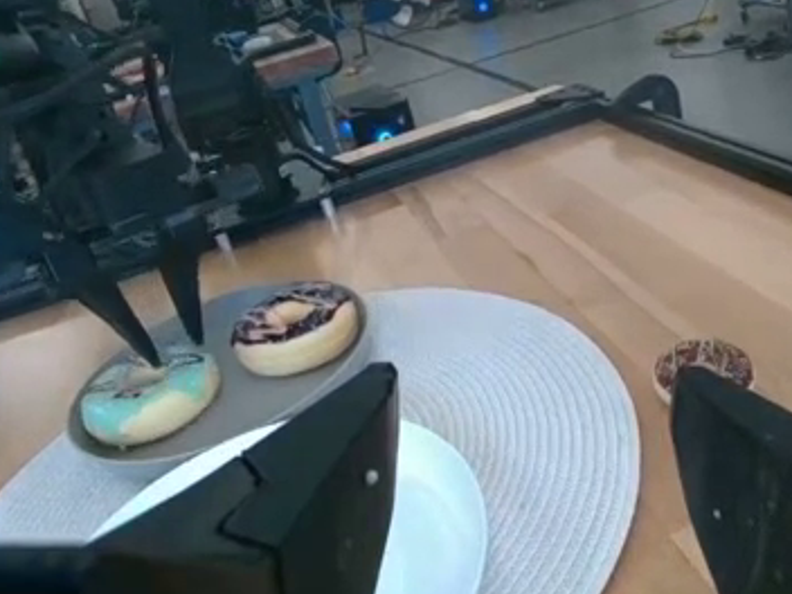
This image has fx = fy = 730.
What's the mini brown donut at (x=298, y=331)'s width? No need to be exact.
approx. 8 cm
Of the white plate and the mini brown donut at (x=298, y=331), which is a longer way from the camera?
the mini brown donut
